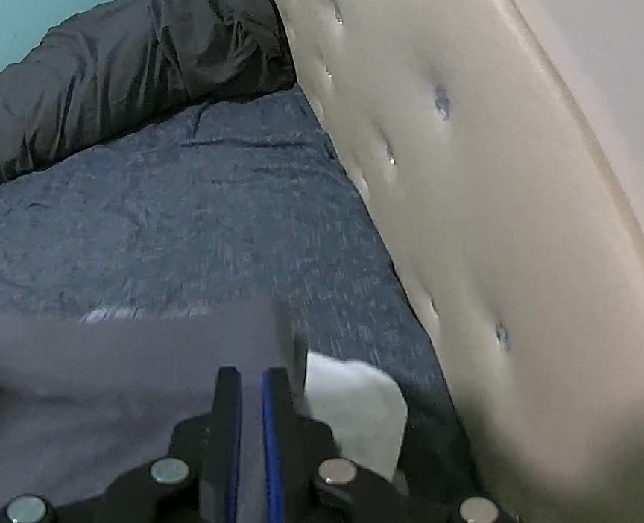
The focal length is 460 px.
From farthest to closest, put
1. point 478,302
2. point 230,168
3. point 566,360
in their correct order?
point 230,168 → point 478,302 → point 566,360

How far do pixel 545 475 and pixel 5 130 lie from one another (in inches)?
37.92

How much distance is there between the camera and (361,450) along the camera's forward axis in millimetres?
255

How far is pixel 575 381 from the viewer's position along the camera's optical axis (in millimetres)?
159

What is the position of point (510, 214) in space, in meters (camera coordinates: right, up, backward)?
(0.083, 0.020, -0.185)

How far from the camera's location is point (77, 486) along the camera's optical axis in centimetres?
12.0

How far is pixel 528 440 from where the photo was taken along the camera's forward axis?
21.6 cm

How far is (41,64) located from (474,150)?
90.0 cm

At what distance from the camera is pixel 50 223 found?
0.65m

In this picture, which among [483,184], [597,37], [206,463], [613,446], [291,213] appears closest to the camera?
[206,463]

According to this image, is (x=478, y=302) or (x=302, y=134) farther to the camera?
(x=302, y=134)

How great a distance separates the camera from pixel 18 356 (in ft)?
0.51

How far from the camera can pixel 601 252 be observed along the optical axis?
12.8 cm

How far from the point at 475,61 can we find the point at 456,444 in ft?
0.89

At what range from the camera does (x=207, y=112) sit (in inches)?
29.22

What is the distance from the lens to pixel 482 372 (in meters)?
0.27

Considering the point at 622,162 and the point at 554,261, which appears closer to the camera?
the point at 622,162

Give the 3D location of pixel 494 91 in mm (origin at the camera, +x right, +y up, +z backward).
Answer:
(72, 68, -166)

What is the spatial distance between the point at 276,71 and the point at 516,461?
649 mm

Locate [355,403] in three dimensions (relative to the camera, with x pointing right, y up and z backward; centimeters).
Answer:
(2.3, -8.9, -27.6)

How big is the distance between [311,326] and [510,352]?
0.23 m

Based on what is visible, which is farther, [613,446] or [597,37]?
[613,446]

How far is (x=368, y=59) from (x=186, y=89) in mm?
506
